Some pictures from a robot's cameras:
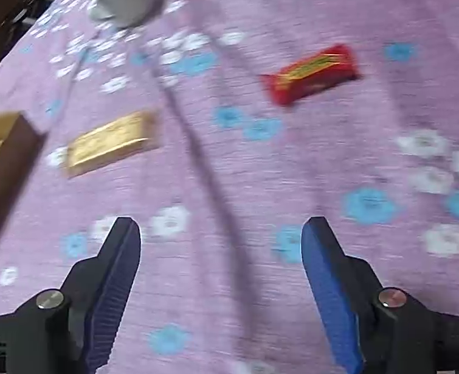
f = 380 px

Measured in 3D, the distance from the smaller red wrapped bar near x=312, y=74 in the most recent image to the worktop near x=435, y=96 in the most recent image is 3.3 inches.
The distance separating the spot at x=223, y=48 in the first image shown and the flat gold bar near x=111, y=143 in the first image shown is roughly 5.1 inches.
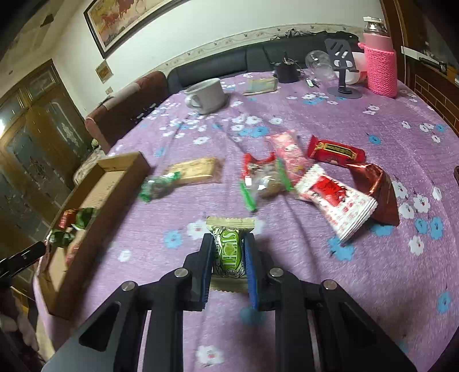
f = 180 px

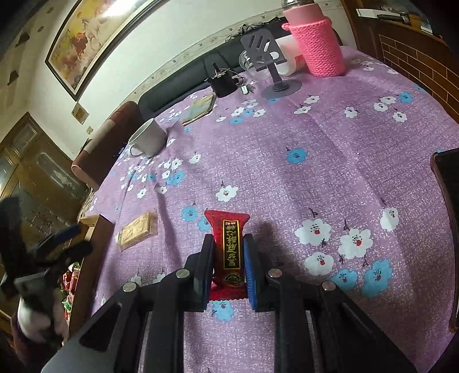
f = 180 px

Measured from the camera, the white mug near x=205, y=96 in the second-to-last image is 13.1 inches away.
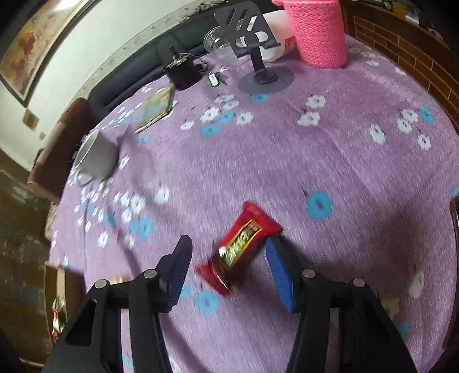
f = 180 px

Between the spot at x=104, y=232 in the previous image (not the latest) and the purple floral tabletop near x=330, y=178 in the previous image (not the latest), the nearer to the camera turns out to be the purple floral tabletop near x=330, y=178 in the previous image (not the latest).
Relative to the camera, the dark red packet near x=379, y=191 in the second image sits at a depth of 4.1 inches.
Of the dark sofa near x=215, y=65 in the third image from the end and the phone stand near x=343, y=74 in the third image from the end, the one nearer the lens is the phone stand.
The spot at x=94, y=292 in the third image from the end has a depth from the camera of 5.8 inches.
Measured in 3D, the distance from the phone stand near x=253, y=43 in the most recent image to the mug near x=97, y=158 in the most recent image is 11.4 inches.
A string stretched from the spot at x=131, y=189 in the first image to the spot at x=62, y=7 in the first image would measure 21.3 inches.
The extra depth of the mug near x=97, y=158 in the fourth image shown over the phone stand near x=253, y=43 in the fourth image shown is 2.8 inches.
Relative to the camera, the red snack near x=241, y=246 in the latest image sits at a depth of 4.6 inches.
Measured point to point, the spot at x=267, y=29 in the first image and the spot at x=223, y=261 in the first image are 8.3 inches apart.
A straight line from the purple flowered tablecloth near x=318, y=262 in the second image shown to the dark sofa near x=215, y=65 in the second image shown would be 62.0 inches long.
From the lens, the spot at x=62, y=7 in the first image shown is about 23.8 inches away.
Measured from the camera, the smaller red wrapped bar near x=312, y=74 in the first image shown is 9.4 inches away.
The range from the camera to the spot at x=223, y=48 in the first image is 12.4 inches.
